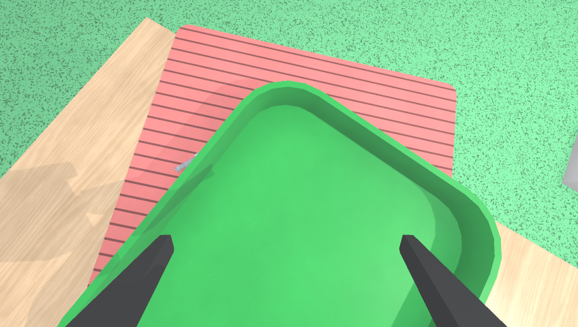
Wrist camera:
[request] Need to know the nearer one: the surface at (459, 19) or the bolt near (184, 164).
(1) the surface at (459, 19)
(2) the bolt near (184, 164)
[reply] 2
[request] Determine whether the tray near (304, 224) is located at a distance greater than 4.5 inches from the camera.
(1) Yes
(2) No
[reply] 1
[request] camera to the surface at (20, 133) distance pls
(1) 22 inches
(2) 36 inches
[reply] 2
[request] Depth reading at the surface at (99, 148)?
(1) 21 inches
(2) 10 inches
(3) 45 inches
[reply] 2
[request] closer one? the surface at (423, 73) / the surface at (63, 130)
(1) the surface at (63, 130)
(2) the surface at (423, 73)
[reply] 1
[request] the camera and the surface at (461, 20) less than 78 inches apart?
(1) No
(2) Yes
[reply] 2
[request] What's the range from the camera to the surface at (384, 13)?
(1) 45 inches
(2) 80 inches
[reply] 1
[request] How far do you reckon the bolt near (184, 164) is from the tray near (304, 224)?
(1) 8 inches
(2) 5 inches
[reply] 2
